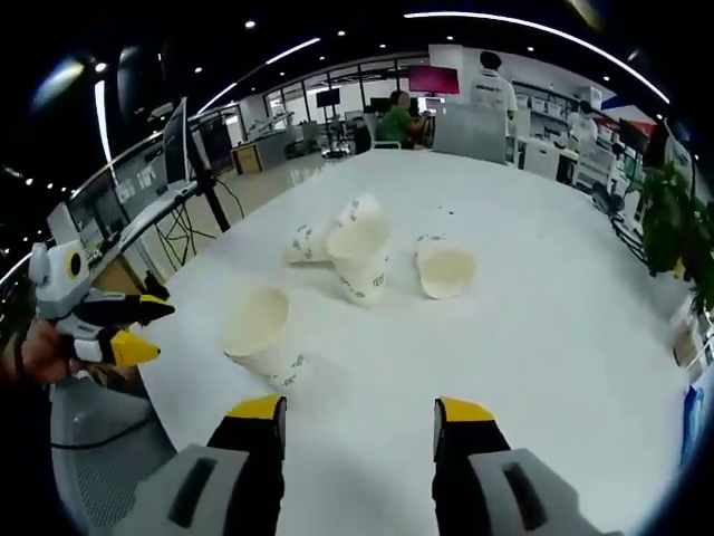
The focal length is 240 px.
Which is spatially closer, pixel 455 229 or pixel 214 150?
pixel 455 229

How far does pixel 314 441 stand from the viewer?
0.18 m

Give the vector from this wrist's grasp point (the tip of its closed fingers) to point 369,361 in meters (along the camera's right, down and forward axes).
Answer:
(0.000, 0.027, 0.113)

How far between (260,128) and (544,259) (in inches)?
195.84

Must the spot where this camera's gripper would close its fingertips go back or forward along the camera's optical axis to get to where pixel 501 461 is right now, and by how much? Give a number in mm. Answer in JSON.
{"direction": "back", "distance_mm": 81}

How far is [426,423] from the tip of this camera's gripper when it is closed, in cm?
10.6

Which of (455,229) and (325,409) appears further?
(455,229)

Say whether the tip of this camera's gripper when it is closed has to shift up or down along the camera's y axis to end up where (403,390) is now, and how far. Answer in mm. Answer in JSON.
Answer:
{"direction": "down", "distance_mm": 50}

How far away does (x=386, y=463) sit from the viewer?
159mm

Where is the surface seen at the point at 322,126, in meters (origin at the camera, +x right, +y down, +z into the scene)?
(-0.750, -3.289, 4.036)

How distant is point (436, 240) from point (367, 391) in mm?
193

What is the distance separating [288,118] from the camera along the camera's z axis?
372.2 centimetres

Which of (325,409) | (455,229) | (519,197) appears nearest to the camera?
(325,409)

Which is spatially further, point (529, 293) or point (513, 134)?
point (513, 134)

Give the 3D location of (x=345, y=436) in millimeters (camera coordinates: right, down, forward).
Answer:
(-13, 141, 184)

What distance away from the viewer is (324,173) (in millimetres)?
780

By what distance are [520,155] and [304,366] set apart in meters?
2.62

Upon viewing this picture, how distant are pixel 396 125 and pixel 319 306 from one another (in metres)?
2.08

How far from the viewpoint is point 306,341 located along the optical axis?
0.27 metres

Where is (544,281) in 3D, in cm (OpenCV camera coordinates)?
(29.2, -0.4, 28.1)

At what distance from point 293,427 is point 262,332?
10.1cm

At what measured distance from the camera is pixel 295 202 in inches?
23.40

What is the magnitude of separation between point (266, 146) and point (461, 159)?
4045 millimetres

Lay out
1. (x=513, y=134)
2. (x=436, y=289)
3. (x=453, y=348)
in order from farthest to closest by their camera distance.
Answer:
1. (x=513, y=134)
2. (x=436, y=289)
3. (x=453, y=348)

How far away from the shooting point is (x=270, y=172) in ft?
12.15

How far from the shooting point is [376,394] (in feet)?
0.70

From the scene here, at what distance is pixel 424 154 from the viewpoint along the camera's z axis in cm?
88.1
